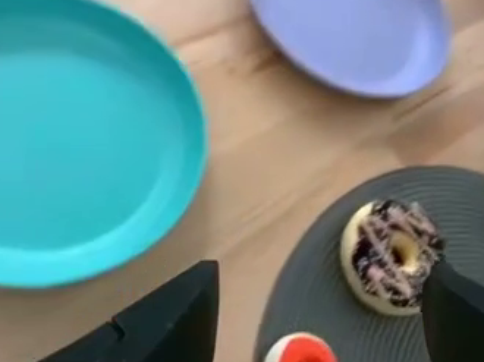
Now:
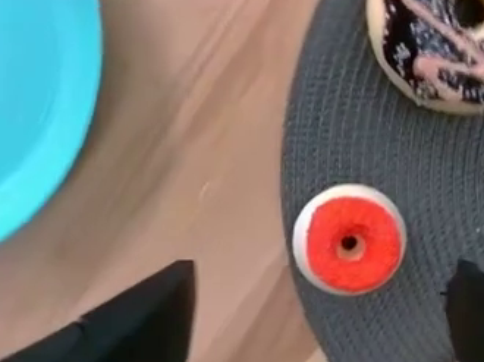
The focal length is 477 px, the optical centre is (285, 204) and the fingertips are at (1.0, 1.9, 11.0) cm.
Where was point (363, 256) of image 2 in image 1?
out of view
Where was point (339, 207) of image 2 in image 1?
[306, 343]
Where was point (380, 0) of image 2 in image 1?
[356, 231]
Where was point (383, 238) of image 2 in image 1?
out of view
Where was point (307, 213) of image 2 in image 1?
[283, 343]
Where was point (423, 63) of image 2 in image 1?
[373, 271]
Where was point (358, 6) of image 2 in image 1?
[335, 233]
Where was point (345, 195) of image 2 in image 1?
[310, 338]
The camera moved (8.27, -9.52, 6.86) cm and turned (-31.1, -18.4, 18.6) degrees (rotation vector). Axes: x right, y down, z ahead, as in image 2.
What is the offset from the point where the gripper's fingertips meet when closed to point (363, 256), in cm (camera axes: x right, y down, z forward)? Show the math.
Match in image 1: out of view, so can't triangulate
Depth by eye ≈ 20.5 cm
Right of the camera = (x - centre x) · depth / focal length = (363 - 285) · 20.5 / 477 = 3.4 cm
Down from the camera = (y - centre y) · depth / focal length = (256 - 204) · 20.5 / 477 = 2.2 cm
From the fingertips = (right, down, depth) - fingertips = (3.4, 2.2, 20.5) - (1.0, 1.9, 11.0) = (2.4, 0.3, 9.5) cm
Between the fingers? no
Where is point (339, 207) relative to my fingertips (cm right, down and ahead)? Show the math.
Match in image 1: (306, 343)
Lens distortion: small
With the camera's turn undone = (306, 343) rotated by (31.1, 18.4, -18.6) degrees = (472, 37)
Parallax in y = 37 - 207 = -170 px
Pixels from centre = 37 - 204 = -167 px
Depth = (focal length · move down - pixels from centre · move ahead) / parallax = (477 · (-9.52) - (-167) · 6.86) / (-170) = (-4541.04 - (-1145.62)) / (-170) = -3395.42 / (-170) = 20.0 cm
Right of the camera = (x - centre x) · depth / focal length = (339 - 285) · 20.0 / 477 = 2.3 cm
Down from the camera = (y - centre y) · depth / focal length = (207 - 204) · 20.0 / 477 = 0.1 cm
From the fingertips = (right, down, depth) - fingertips = (2.3, 0.1, 20.0) - (1.0, 1.9, 11.0) = (1.3, -1.8, 9.0) cm
Between the fingers? no
